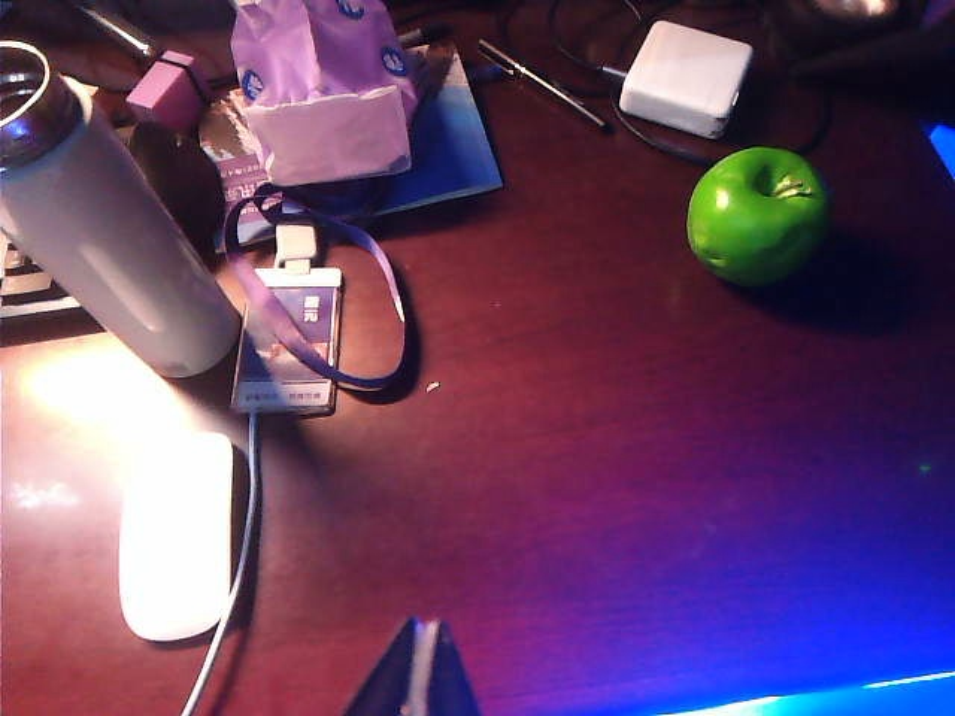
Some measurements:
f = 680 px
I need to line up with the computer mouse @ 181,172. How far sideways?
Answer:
I'd say 0.203 meters left.
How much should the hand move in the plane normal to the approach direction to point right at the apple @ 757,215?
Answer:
Go 0.157 meters right and 0.035 meters down.
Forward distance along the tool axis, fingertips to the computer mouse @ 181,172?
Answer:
0.398 meters or so.
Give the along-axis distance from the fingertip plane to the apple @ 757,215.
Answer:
Approximately 0.313 meters.
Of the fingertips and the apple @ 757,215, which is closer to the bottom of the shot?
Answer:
The fingertips are closer to the bottom edge than the apple @ 757,215.
